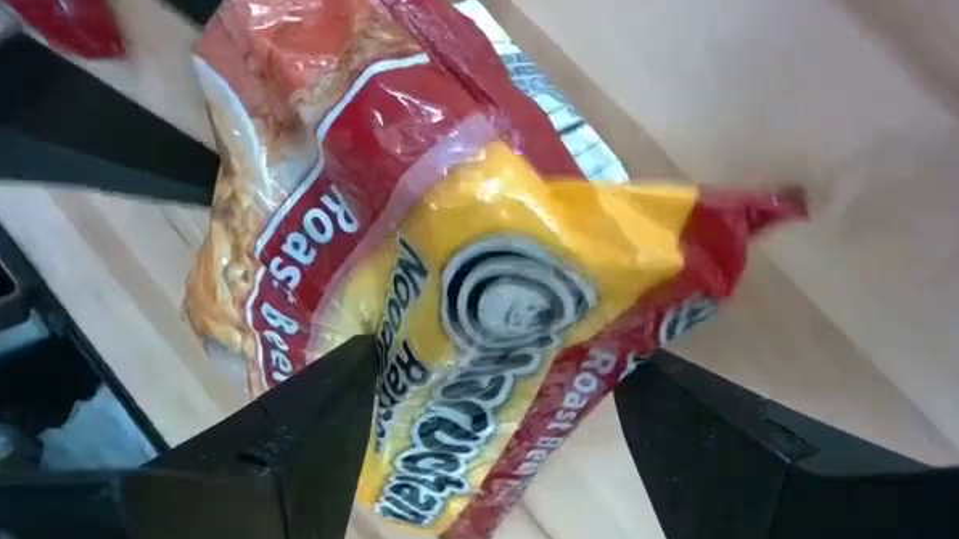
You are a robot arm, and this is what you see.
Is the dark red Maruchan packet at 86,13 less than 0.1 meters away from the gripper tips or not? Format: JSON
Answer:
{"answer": false}
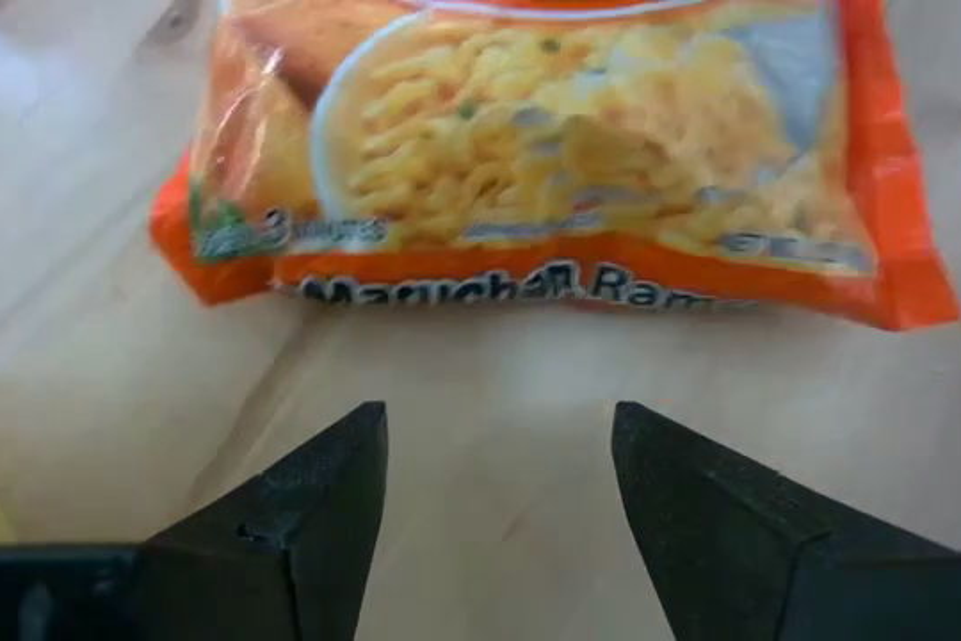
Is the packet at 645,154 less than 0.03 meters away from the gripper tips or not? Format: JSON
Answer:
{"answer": false}
